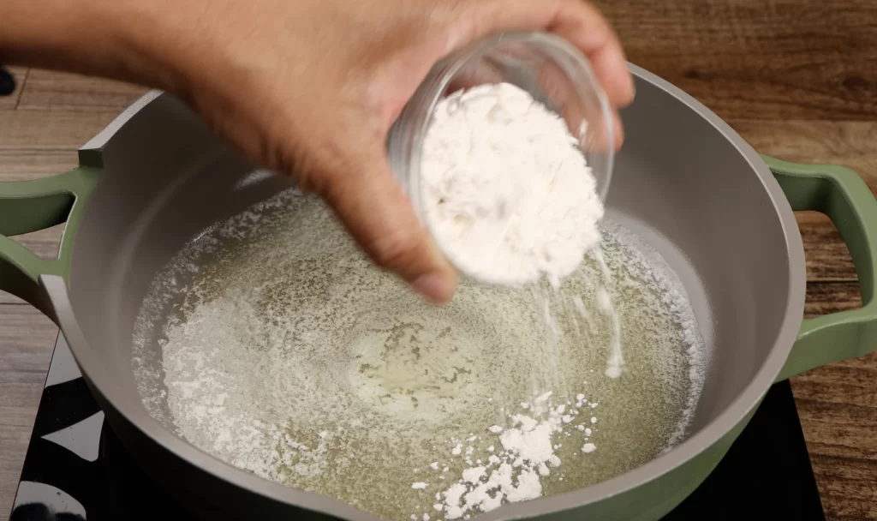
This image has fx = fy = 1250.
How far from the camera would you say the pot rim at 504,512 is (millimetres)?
379
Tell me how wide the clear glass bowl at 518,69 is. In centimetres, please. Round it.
8
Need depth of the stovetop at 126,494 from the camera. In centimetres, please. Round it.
46
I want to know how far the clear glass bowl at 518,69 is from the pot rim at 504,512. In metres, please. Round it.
0.19
